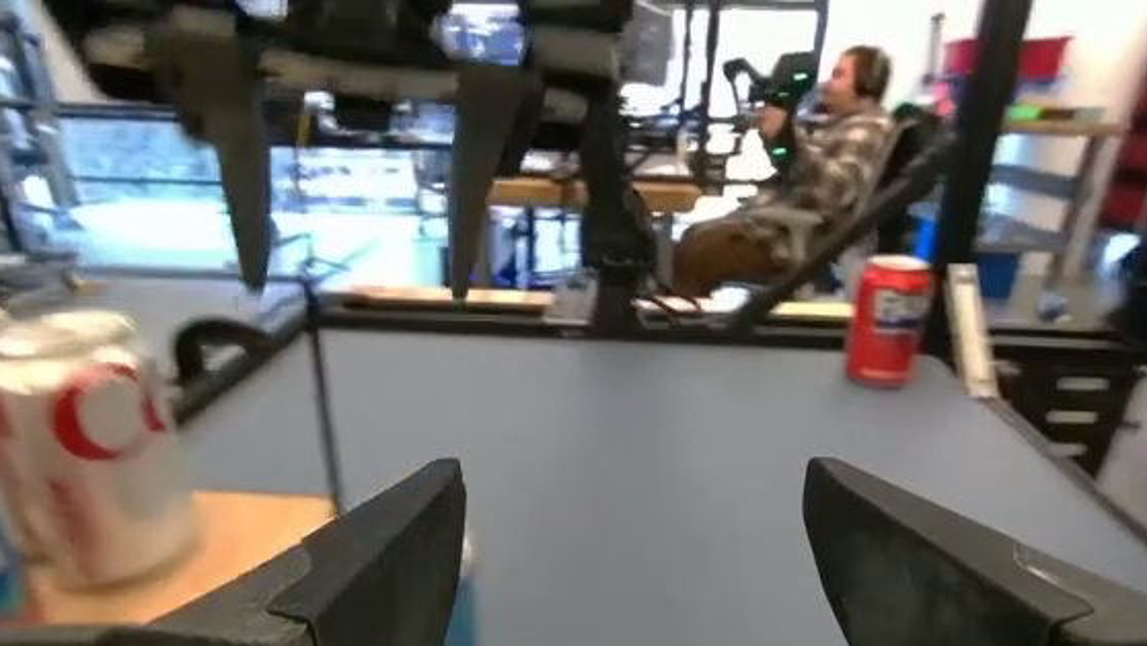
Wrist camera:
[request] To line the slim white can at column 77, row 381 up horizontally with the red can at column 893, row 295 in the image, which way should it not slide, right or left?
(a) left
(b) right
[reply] a
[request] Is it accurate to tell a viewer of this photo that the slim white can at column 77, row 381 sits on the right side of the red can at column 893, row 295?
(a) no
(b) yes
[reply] a
